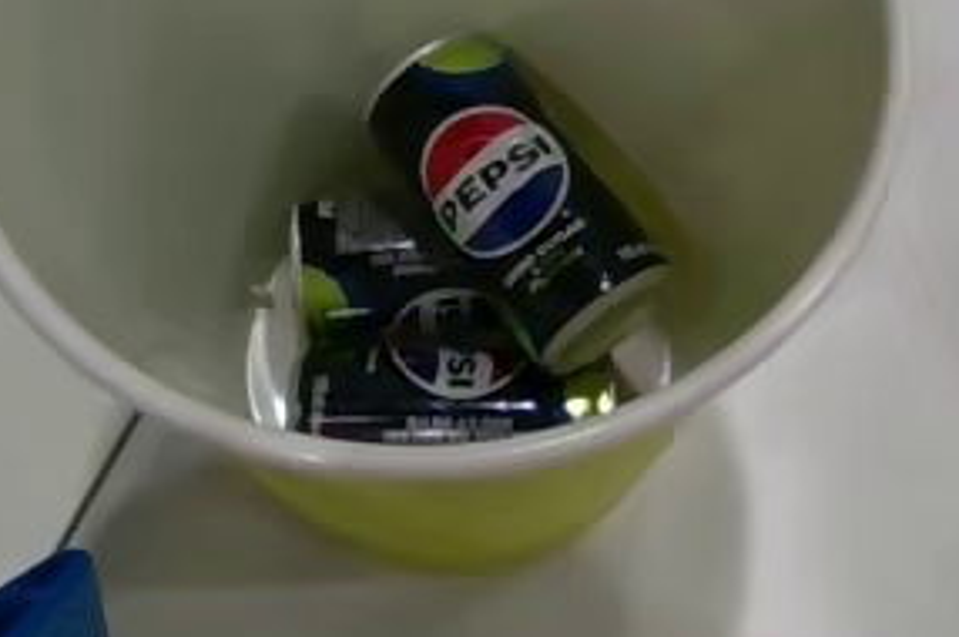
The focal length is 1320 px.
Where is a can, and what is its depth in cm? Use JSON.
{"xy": [518, 206], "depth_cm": 40.1}
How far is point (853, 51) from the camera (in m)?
0.311
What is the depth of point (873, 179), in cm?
27.2
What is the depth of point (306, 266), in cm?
47.0
